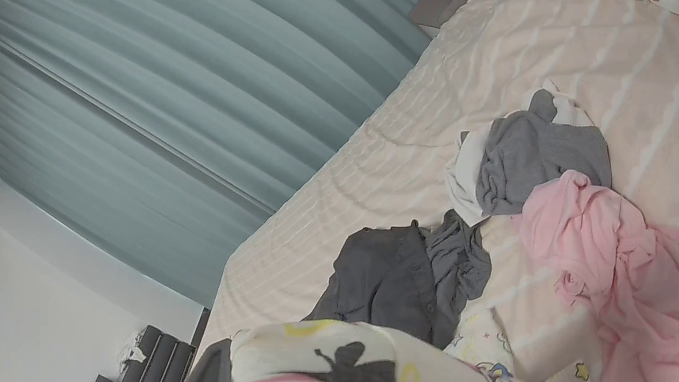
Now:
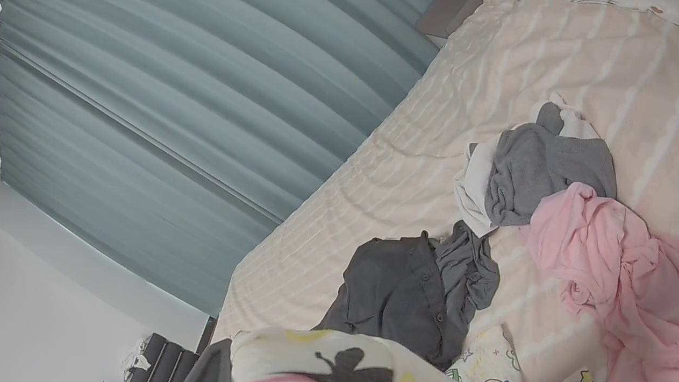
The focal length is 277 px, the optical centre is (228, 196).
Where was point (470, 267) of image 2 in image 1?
[461, 256]
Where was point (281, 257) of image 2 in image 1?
[273, 247]
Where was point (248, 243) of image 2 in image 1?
[240, 234]
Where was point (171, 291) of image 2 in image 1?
[165, 283]
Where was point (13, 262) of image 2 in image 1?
[7, 257]
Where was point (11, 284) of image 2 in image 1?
[5, 279]
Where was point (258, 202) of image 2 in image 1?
[251, 192]
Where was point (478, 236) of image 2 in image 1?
[469, 225]
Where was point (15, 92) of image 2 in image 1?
[6, 85]
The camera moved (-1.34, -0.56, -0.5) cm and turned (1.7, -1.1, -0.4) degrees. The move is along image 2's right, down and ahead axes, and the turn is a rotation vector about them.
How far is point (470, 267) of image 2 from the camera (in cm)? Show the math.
In image 1: (461, 256)
Lens distortion: too large to triangulate
Depth ≈ 36.9 cm
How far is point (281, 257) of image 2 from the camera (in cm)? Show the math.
In image 1: (273, 247)
Lens distortion: small
Corrected for the turn = (273, 247) rotated by (-1.7, 1.1, 0.4) degrees = (278, 256)
Disparity in x = 278 - 281 = -3 px, too small to triangulate
Depth ≈ 121.4 cm
